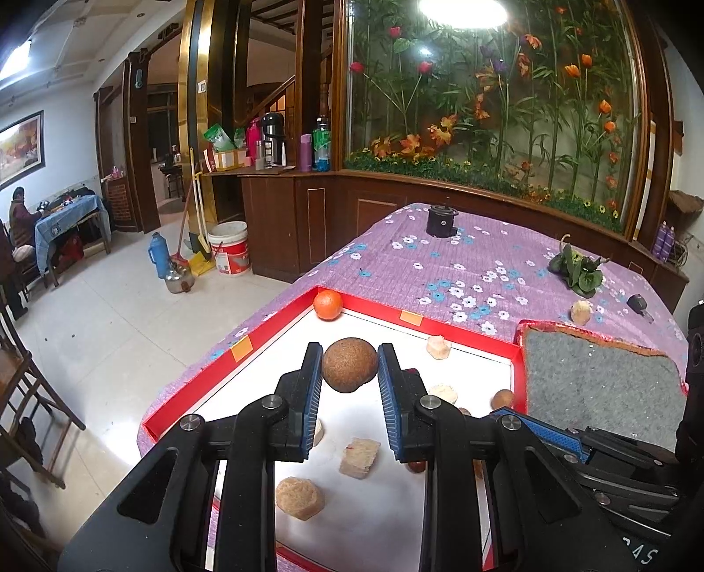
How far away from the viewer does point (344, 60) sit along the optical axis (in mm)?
1118

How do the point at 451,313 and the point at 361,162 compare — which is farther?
the point at 361,162

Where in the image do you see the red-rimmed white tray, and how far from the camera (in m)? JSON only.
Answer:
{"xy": [247, 348], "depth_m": 0.247}

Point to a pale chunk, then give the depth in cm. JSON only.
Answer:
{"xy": [581, 311], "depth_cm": 30.5}

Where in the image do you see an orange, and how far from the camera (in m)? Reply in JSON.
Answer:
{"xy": [328, 305], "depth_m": 0.309}

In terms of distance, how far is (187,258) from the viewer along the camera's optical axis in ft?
6.811

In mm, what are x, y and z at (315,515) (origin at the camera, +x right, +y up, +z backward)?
(-22, -150, -131)

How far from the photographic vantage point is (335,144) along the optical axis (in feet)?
4.548

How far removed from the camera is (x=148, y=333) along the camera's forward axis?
133.6cm

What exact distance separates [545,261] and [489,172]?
93.9 centimetres

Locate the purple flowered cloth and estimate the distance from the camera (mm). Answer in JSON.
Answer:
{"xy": [462, 264], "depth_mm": 468}

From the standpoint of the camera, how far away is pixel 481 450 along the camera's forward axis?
0.062 metres

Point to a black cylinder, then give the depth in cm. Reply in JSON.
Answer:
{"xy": [441, 221], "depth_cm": 55.8}

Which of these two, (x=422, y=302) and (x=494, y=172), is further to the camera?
(x=494, y=172)

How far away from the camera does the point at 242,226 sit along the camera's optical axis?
185.5 cm

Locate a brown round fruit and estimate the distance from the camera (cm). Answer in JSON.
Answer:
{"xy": [350, 364], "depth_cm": 10.5}

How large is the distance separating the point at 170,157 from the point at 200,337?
3.967 meters

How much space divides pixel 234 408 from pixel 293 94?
68.94 inches

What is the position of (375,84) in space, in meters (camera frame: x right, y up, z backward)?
(0.152, 1.119, -1.185)

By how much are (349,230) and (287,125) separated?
2.827 ft

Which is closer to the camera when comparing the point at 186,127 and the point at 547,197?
the point at 547,197

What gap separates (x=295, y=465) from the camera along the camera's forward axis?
0.539ft

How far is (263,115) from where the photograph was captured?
5.076 ft
